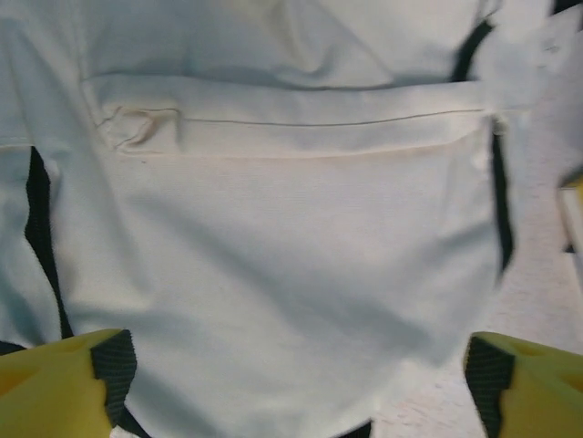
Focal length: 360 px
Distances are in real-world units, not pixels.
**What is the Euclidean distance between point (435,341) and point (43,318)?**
~22.4 cm

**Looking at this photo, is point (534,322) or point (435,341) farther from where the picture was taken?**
Point (534,322)

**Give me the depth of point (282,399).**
~19.5 cm

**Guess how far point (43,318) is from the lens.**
~15.8 cm

